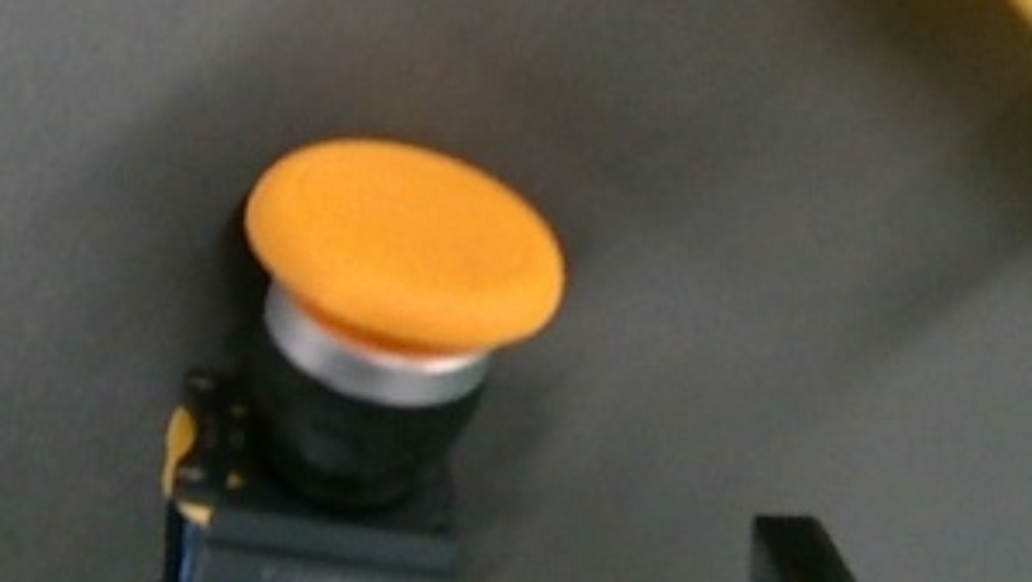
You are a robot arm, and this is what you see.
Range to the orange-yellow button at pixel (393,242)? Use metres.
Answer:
Maybe 0.160 metres.
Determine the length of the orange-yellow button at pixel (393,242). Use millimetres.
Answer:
Around 39 millimetres, longest side.
